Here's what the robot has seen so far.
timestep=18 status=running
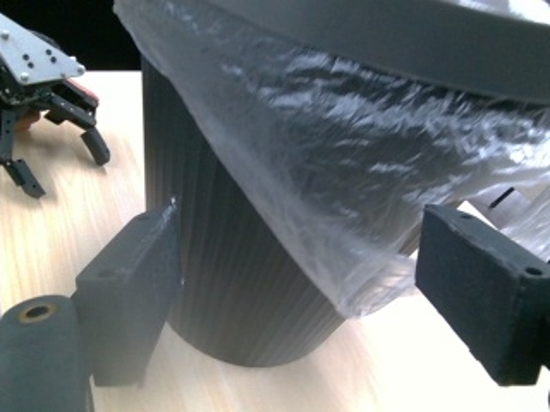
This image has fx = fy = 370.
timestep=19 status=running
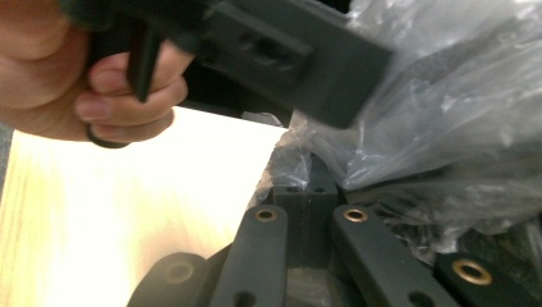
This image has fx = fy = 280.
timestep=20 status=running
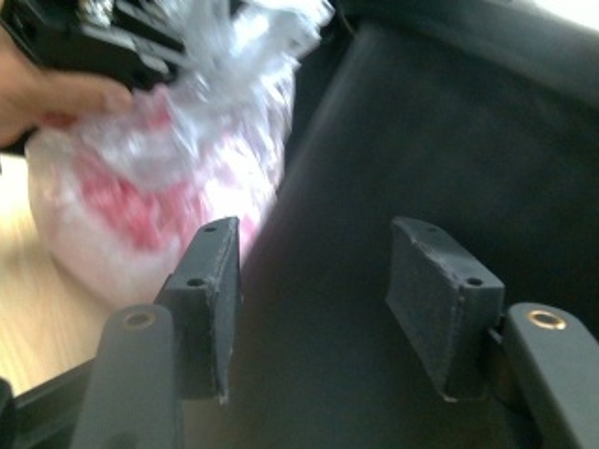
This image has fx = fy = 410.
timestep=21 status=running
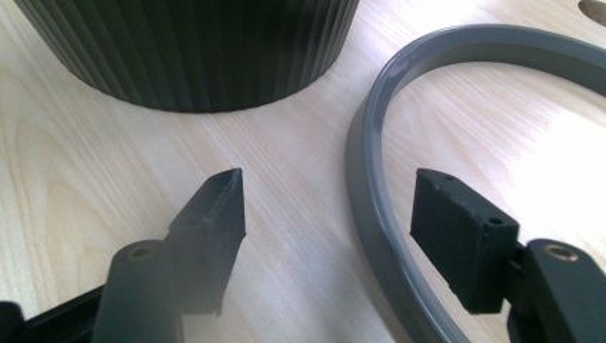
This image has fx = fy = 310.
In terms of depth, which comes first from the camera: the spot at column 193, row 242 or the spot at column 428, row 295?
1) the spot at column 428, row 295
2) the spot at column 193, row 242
2
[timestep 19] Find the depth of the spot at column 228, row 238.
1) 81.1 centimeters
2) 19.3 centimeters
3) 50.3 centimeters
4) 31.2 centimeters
4
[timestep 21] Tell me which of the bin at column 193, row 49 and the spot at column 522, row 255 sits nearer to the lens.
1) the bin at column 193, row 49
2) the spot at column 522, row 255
2
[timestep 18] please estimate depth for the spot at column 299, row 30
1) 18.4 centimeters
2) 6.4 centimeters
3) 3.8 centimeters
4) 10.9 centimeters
4
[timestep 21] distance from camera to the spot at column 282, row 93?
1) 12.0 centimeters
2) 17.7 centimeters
2
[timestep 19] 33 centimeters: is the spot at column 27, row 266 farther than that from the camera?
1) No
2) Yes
1
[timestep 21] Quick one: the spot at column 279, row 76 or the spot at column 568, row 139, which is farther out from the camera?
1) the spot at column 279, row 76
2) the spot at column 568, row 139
2
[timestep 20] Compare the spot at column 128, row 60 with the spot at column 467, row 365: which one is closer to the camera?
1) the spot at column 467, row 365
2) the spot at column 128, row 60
1
